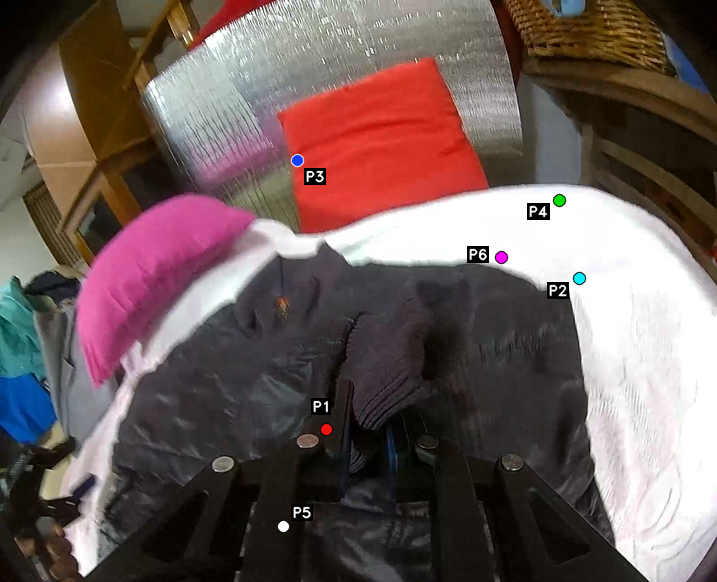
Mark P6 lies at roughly 27cm from the camera.
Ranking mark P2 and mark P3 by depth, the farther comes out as mark P3.
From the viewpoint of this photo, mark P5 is 4cm away.
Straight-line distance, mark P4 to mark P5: 47cm.
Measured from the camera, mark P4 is 32cm away.
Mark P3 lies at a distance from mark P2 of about 57cm.
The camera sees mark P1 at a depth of 8cm.
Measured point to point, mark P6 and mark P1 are 27cm apart.
